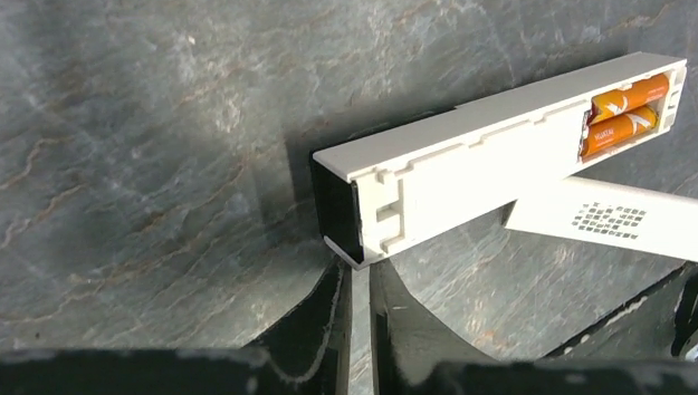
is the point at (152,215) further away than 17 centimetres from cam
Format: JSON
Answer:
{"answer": false}
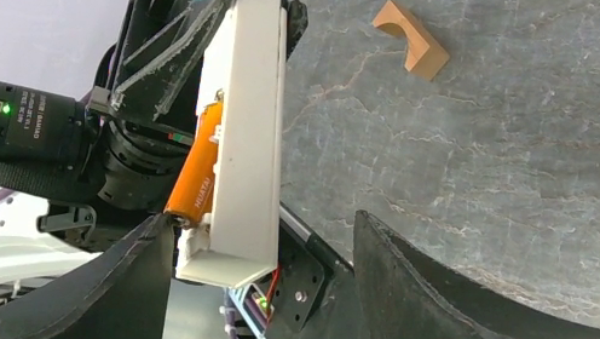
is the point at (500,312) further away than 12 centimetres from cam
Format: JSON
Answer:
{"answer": false}
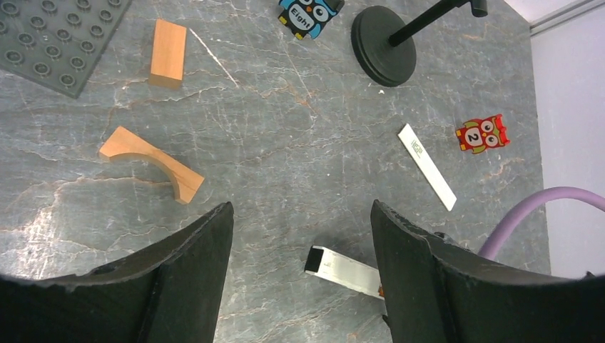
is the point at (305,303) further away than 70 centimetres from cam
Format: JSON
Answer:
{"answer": false}
